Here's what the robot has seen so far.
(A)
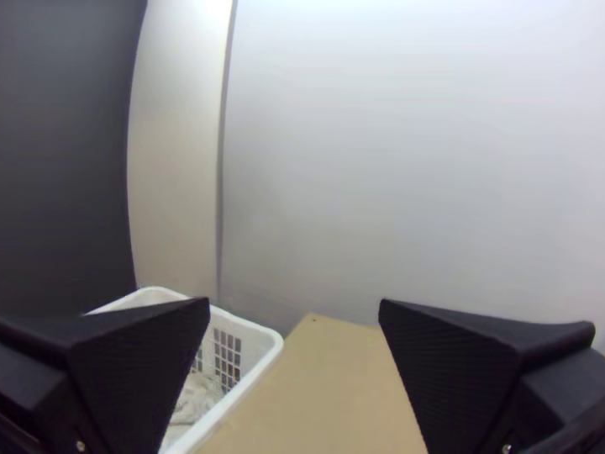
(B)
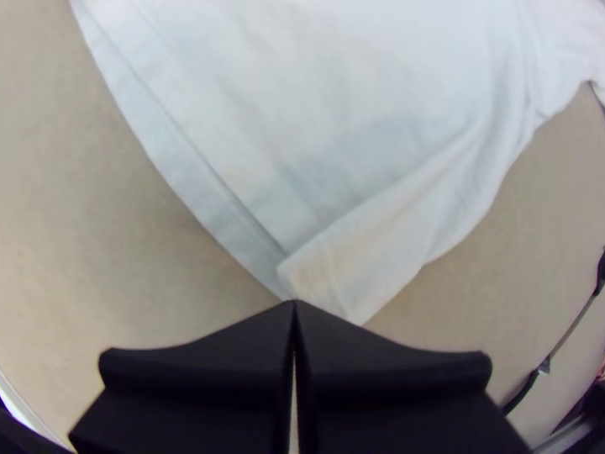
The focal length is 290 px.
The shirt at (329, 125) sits 132 mm from the camera.
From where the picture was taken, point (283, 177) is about 132 mm away.
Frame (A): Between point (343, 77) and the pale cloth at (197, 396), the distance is 863 mm.
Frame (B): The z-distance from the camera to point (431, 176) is 142 mm.
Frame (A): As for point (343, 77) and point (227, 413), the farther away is point (343, 77).
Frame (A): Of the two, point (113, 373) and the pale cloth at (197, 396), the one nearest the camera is point (113, 373).
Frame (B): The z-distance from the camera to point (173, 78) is 114 mm.
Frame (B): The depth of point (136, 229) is 123 mm.
